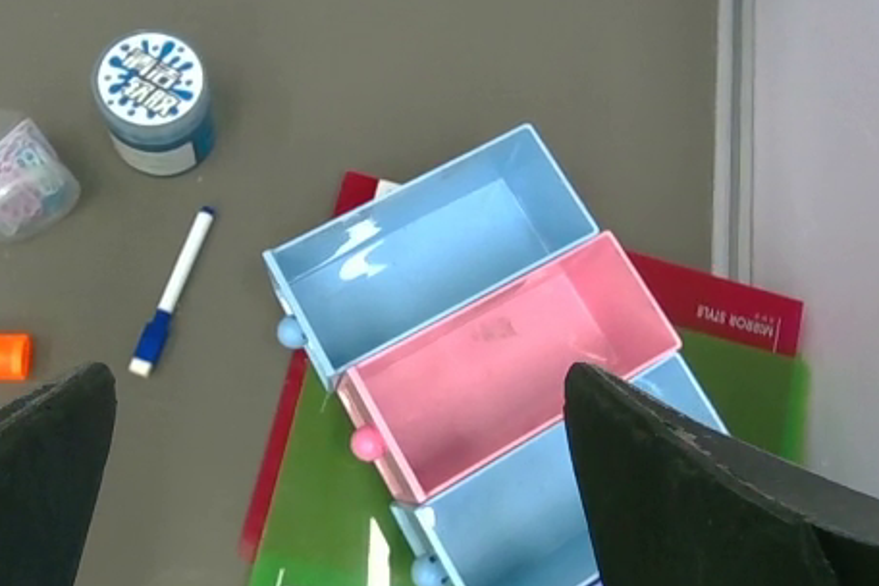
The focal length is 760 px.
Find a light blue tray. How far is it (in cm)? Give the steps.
Pixel: (398, 263)
Edge pixels: (280, 331), (559, 168)
Size in the image = √((559 - 280)² + (331 - 168)²) = 323 px
Real size ≈ 18.2 cm
Distance = focal length × real size / size in the image = 760 × 18.2 / 323 = 42.8 cm
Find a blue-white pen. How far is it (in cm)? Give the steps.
Pixel: (149, 349)
Edge pixels: (138, 375), (206, 207)
Size in the image = √((206 - 138)² + (375 - 207)²) = 181 px
Real size ≈ 11.1 cm
Distance = focal length × real size / size in the image = 760 × 11.1 / 181 = 46.6 cm
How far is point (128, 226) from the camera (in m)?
0.474
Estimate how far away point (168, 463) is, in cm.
44.1
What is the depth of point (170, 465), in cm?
44.1
